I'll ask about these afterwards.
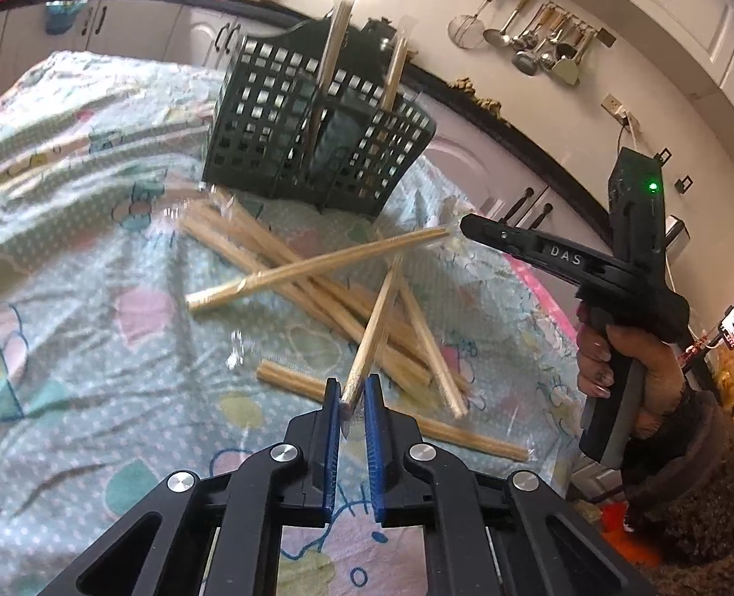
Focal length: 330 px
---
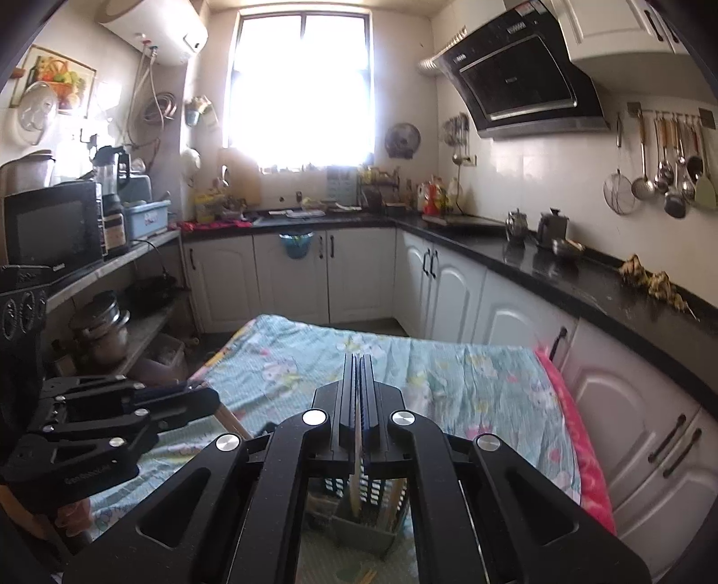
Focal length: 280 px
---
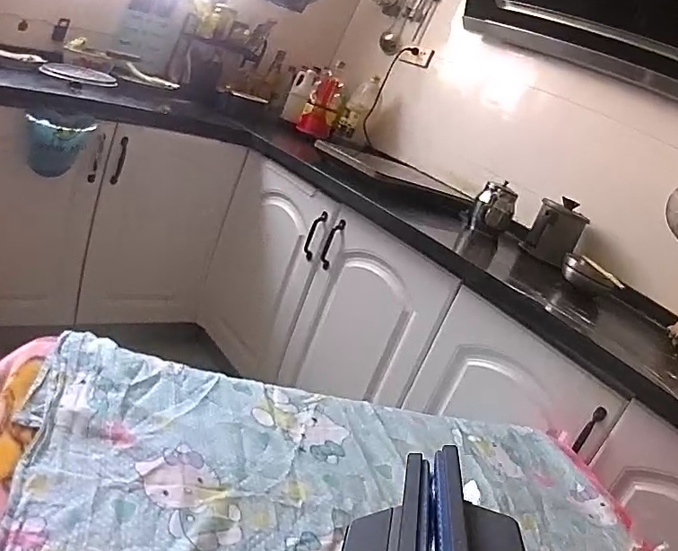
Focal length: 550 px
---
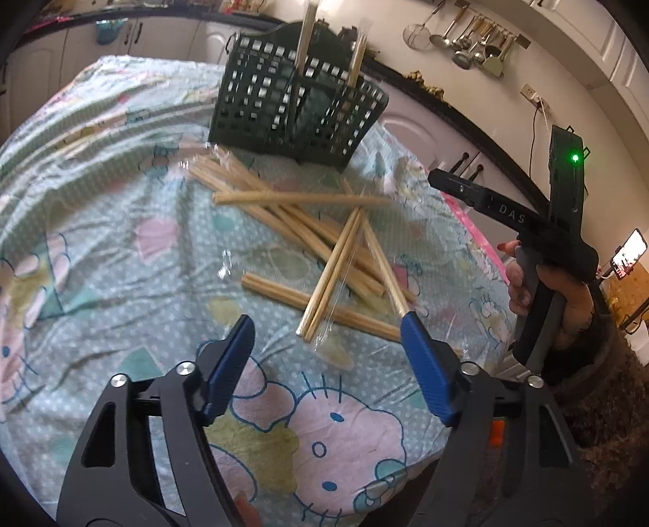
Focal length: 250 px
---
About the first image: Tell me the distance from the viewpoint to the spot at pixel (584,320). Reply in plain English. The depth is 19.6 centimeters.
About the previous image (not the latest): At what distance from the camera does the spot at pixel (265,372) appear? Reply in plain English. It's about 150.6 centimeters away.
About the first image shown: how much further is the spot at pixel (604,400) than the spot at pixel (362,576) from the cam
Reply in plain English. 7.6 centimeters behind.
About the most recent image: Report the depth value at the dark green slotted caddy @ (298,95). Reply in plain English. The depth is 21.0 centimeters.
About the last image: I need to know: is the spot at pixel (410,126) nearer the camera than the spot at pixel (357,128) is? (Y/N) N
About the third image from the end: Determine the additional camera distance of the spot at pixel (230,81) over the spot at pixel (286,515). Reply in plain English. Looks like 143.5 centimeters.
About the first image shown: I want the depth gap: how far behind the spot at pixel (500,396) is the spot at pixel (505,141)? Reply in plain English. 42.6 centimeters, approximately.
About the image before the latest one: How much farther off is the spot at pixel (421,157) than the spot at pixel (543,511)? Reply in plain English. Close to 121.0 centimeters.
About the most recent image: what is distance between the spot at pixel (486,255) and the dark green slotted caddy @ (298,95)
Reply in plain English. That's roughly 39.4 centimeters.
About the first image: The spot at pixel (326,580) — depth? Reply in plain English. Depth: 9.7 centimeters.
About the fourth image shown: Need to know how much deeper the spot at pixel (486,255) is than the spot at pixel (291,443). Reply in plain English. My estimate is 28.4 centimeters.
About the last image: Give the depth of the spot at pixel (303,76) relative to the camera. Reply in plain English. It's roughly 19.1 centimeters from the lens.
